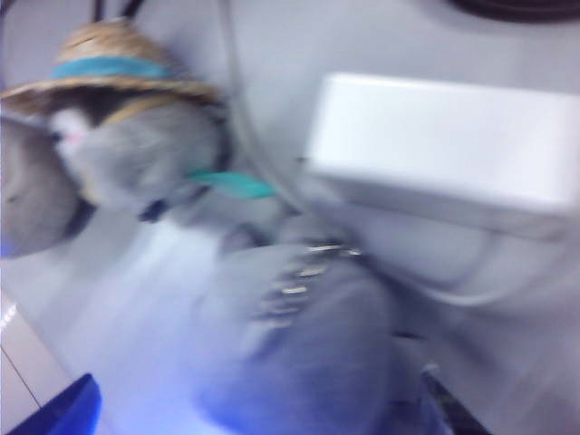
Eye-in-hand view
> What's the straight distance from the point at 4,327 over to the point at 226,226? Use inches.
5 inches.
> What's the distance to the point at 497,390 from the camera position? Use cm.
13 centimetres.
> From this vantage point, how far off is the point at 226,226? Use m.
0.17 metres.
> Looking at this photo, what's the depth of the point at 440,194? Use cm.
11 centimetres.
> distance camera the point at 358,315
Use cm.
10 centimetres.
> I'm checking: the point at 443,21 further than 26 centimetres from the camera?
No.
